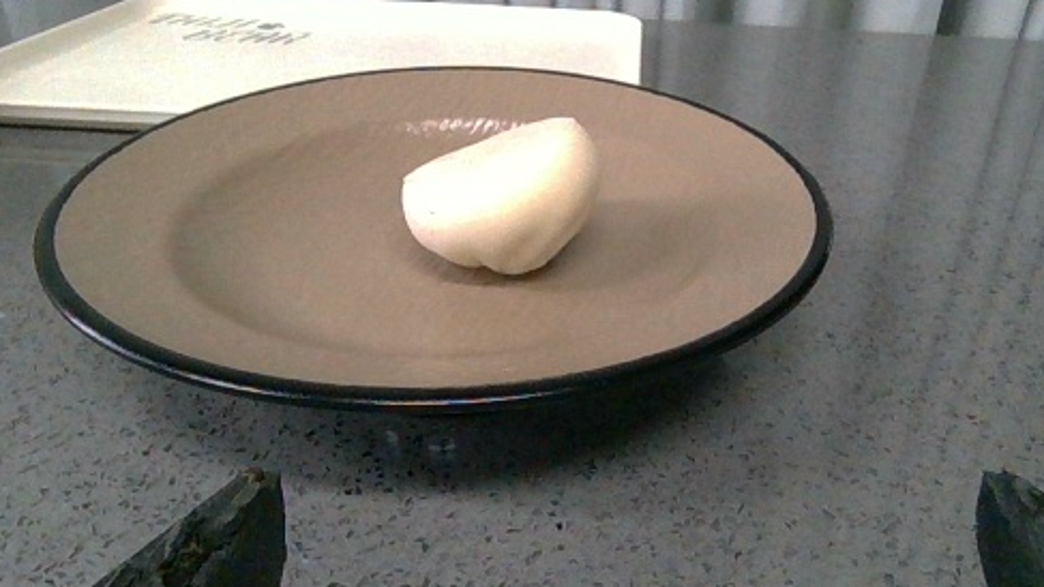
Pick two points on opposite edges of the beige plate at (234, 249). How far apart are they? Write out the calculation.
Physical span: about 20.5 cm
Opposite edges: (37, 238), (828, 238)
Apparent span = 828 - 37 = 791 px
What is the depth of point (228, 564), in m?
0.083
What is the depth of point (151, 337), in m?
0.182
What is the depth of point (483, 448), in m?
0.223
